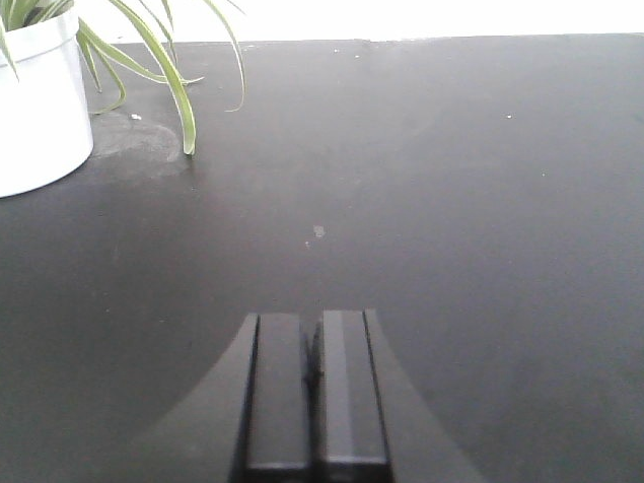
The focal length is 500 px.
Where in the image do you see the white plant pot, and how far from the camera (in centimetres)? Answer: (31,110), 38.3 centimeters
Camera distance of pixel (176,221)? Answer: I'd say 37.8 centimeters.
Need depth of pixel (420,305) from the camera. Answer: Depth: 30.4 centimeters.
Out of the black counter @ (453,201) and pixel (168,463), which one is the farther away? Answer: The black counter @ (453,201) is the farther one.
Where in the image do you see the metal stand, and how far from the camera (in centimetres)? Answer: No metal stand in view, so I can't say.
